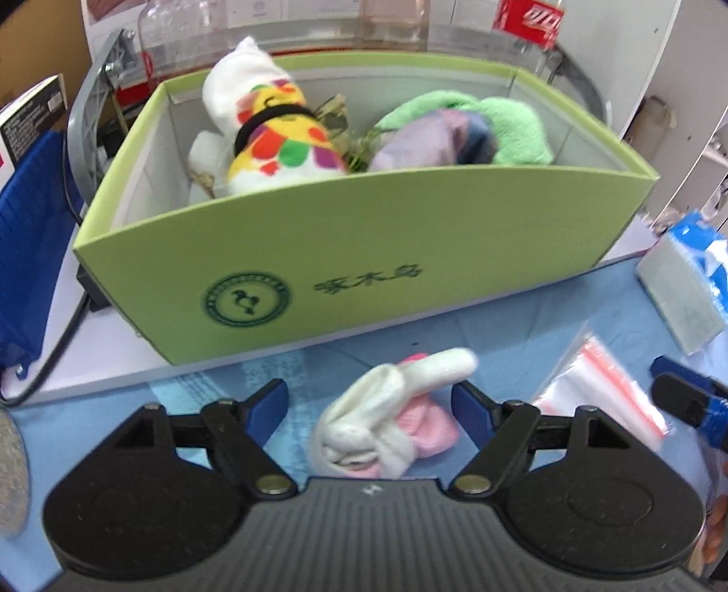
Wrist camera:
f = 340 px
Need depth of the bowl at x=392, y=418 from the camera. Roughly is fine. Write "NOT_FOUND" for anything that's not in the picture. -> NOT_FOUND
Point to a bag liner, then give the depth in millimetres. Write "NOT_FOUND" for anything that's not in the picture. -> NOT_FOUND
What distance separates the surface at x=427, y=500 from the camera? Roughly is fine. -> 55 mm
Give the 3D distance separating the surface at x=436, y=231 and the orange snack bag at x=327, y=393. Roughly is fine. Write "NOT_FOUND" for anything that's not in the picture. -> NOT_FOUND
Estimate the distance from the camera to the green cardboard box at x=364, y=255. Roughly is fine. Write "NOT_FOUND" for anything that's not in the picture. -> 124 mm
